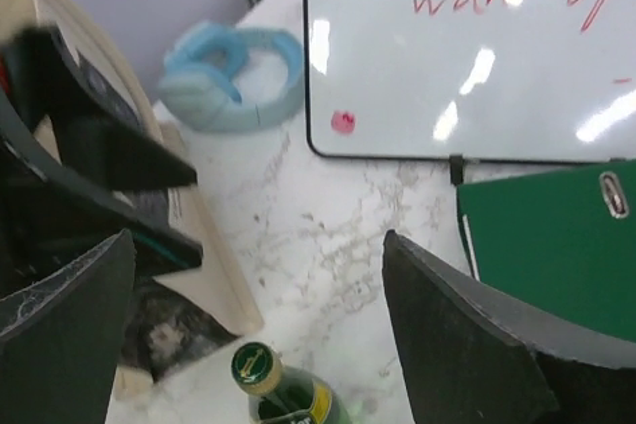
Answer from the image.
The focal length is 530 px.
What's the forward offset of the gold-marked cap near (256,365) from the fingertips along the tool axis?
31mm
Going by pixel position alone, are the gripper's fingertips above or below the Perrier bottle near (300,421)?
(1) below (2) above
(2)
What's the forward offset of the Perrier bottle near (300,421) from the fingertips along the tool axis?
15mm
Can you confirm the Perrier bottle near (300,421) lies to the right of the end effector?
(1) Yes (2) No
(1)
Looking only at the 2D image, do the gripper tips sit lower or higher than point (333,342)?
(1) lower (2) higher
(2)
